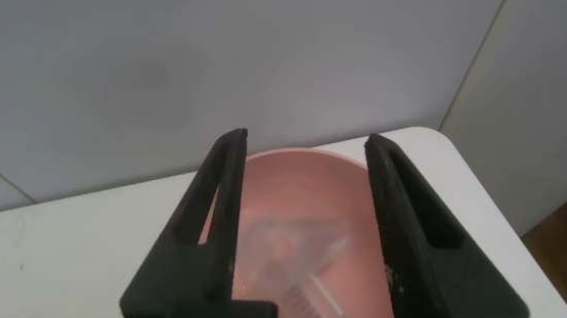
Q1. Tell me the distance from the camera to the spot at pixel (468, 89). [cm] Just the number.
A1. 31.3

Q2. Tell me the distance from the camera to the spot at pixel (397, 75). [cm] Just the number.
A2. 27.6

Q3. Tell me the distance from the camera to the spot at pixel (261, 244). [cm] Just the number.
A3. 23.8

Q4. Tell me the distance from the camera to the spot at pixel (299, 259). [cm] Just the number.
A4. 23.6

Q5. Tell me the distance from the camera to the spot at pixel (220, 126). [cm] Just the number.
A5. 27.4

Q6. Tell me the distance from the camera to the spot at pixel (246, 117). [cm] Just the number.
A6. 27.3

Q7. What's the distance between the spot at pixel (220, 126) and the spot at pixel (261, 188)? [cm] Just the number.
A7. 7.2

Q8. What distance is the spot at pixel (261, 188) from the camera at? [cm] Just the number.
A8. 23.5

